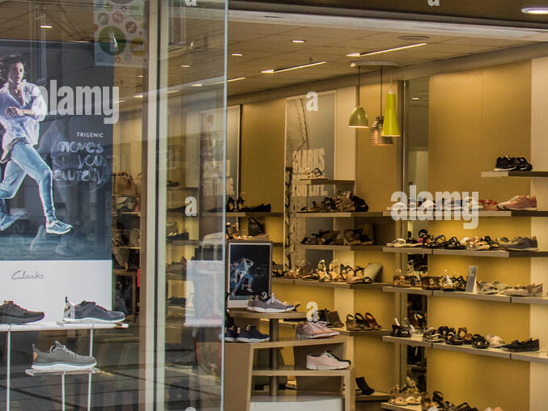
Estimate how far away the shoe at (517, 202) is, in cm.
1018.0
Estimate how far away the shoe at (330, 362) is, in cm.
877.3
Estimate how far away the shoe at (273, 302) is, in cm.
892.2
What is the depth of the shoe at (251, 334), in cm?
847.7
